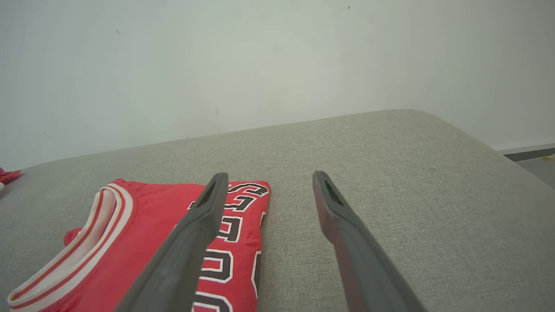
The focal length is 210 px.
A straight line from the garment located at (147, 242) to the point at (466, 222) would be 30 cm long.
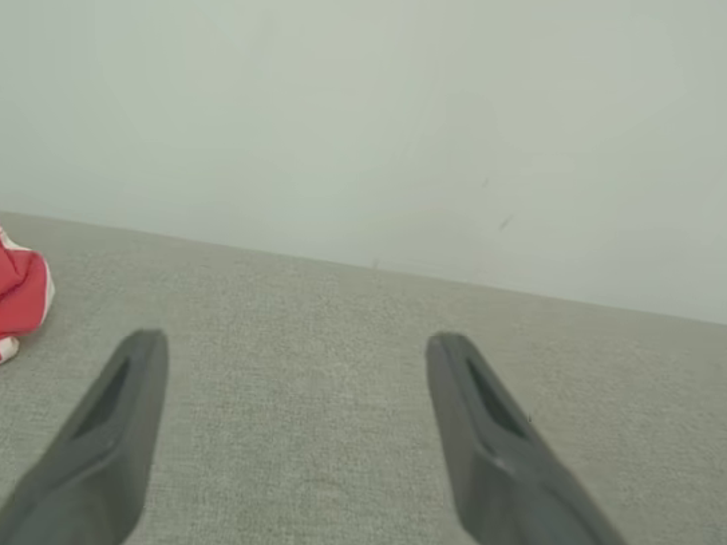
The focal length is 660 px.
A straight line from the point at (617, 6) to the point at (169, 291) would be 48 cm long.
